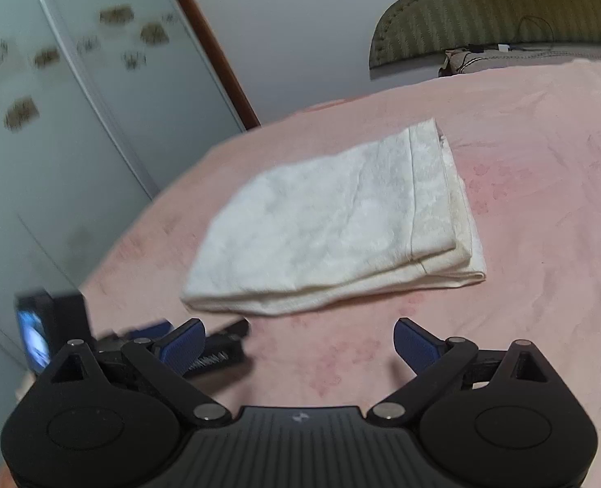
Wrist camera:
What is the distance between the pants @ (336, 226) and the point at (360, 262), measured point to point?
2.3 inches

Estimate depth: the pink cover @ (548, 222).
7.9 inches

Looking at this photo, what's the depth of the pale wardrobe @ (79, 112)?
31.8 inches

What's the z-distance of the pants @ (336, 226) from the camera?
10.9 inches

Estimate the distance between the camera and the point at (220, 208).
18.7 inches

